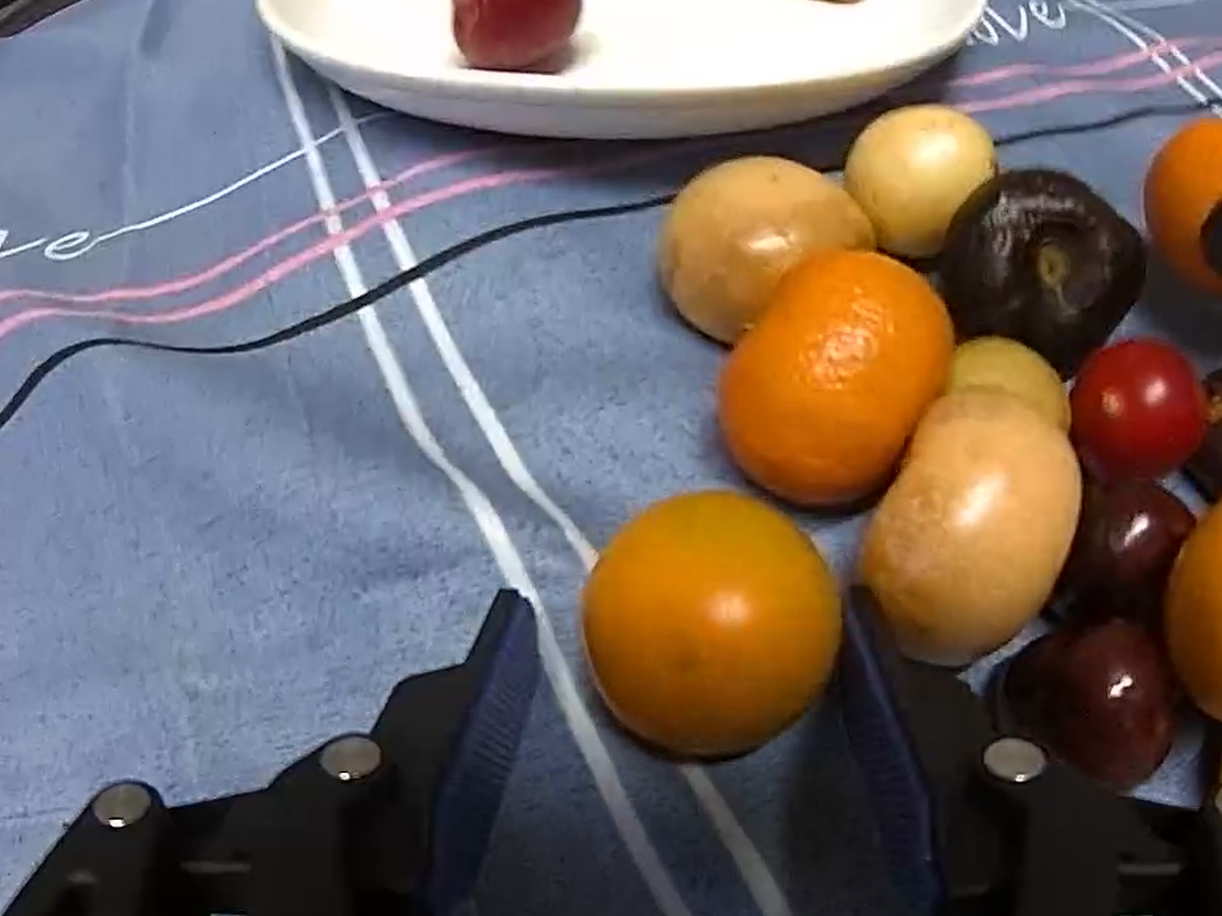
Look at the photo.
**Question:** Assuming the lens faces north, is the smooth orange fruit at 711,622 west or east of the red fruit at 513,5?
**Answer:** East

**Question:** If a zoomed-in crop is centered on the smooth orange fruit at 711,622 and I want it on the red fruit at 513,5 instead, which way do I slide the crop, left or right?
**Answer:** Left

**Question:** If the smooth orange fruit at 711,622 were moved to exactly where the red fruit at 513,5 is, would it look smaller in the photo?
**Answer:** Yes

